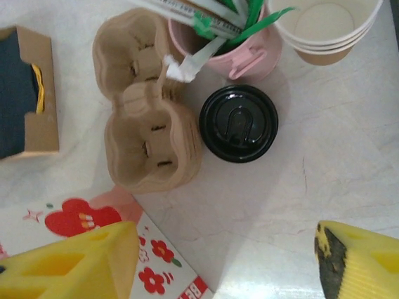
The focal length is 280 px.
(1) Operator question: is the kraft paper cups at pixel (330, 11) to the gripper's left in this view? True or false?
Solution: false
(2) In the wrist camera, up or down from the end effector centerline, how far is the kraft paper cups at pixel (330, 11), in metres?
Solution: 0.058 m up
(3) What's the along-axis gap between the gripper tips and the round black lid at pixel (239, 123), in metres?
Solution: approximately 0.233 m
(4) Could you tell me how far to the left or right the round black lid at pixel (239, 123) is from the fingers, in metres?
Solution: 0.018 m right
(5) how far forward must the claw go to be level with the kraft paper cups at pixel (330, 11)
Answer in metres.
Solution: approximately 0.259 m
